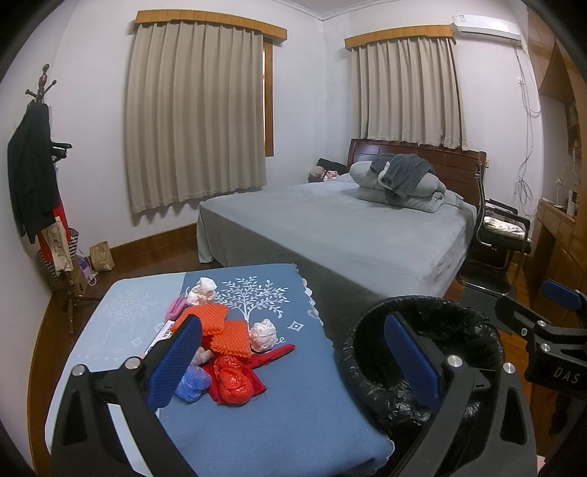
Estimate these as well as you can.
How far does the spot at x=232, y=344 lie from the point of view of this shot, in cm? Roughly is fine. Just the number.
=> 32
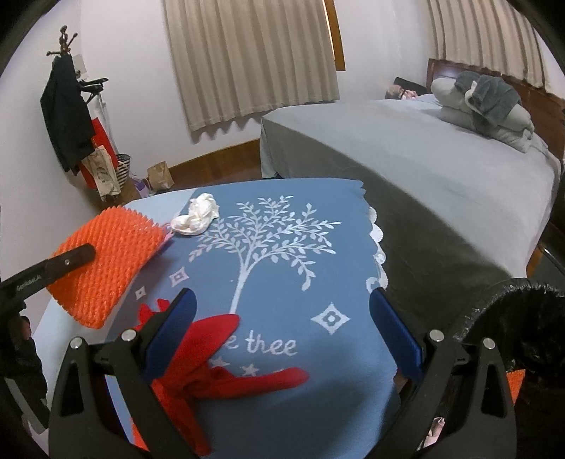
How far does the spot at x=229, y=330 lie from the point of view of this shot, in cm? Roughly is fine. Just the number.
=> 18
